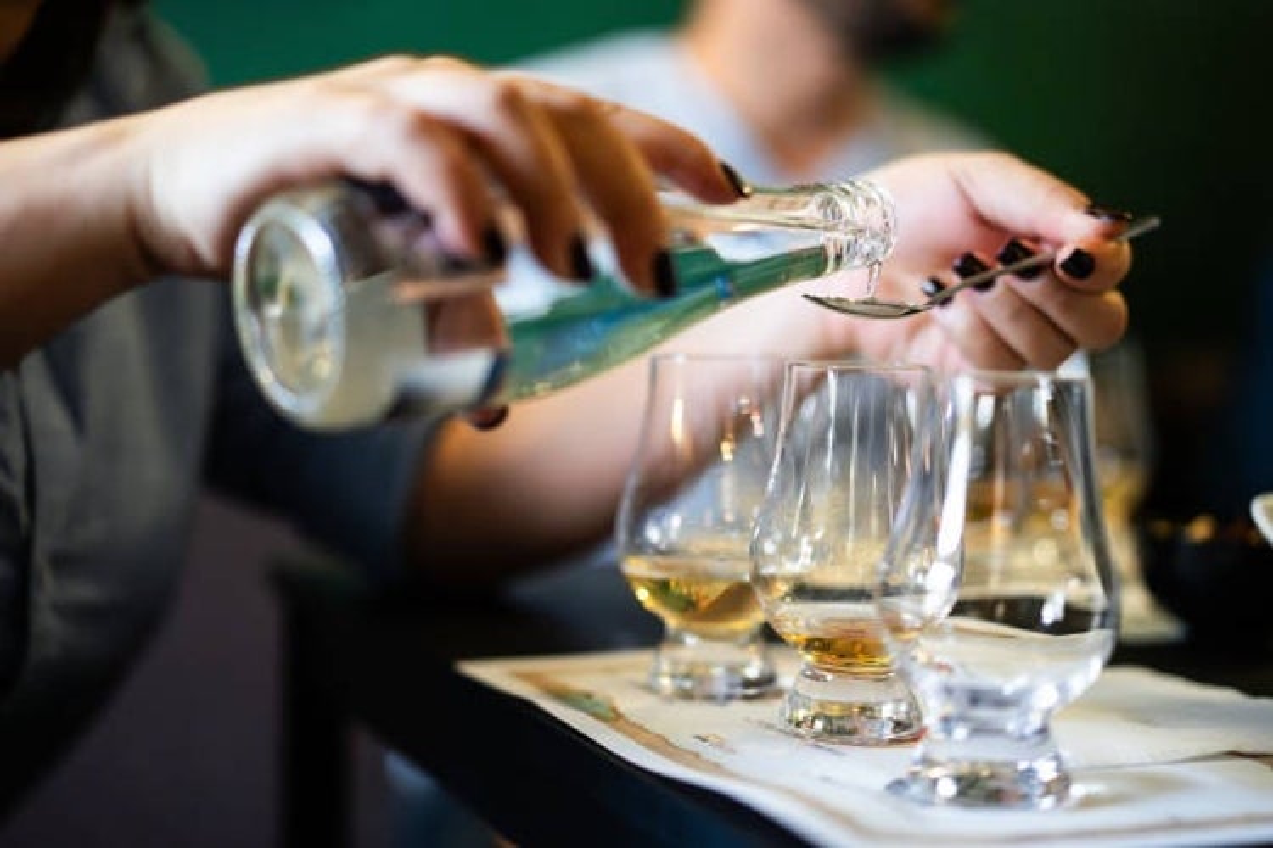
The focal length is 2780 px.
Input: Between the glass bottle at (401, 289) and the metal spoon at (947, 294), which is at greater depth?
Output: The metal spoon.
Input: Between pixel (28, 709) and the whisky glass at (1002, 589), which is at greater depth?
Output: Pixel (28, 709).
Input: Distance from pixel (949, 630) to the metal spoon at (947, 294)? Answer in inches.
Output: 6.5 inches.
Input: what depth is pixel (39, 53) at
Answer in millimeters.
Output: 1085 millimeters.
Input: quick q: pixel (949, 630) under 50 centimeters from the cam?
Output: No.
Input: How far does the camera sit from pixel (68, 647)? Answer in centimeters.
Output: 110.2 centimeters.
